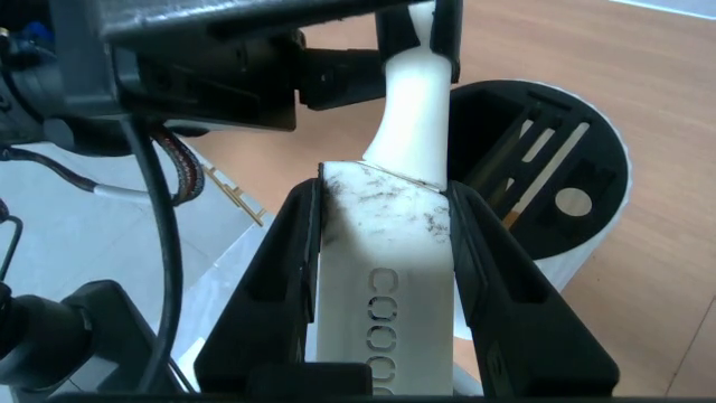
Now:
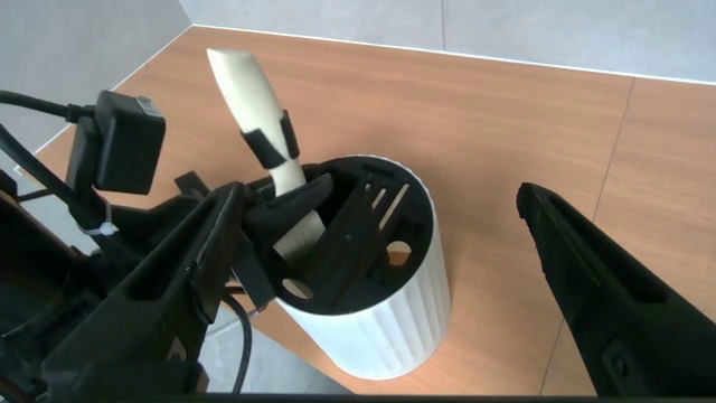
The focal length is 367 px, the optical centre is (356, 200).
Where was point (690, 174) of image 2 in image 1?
out of view
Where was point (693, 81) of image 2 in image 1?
out of view
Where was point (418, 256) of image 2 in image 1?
[598, 210]
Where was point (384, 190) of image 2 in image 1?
[551, 130]
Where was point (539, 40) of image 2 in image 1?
out of view
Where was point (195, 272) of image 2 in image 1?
on the gripper
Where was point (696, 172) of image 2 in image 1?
out of view
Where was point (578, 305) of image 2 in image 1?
on the gripper
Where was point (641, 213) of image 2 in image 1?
out of view
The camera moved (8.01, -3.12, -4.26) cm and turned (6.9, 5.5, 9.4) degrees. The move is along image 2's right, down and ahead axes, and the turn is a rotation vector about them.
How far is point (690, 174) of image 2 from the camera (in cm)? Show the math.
In image 1: out of view, so can't triangulate
Depth by eye ≈ 47.2 cm
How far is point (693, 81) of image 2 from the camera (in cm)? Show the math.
In image 1: out of view, so can't triangulate
Depth by eye ≈ 52.7 cm
